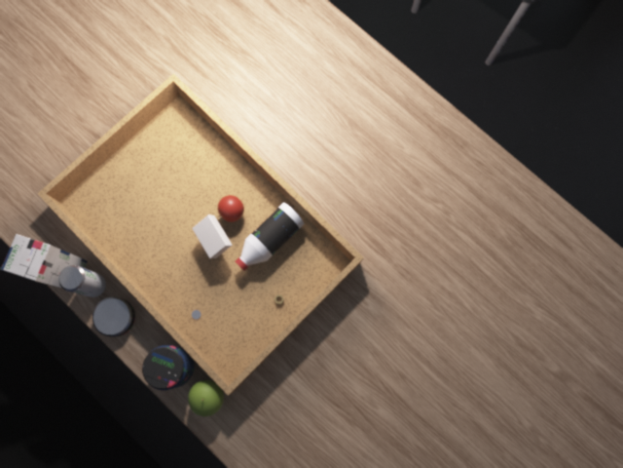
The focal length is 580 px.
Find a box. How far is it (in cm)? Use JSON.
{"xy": [211, 236], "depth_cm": 124.2}
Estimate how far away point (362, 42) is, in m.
1.420
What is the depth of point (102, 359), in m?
2.127
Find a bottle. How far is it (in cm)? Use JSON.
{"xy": [270, 236], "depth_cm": 124.9}
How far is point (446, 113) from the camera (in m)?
1.385
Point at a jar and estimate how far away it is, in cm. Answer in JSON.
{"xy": [167, 368], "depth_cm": 115.3}
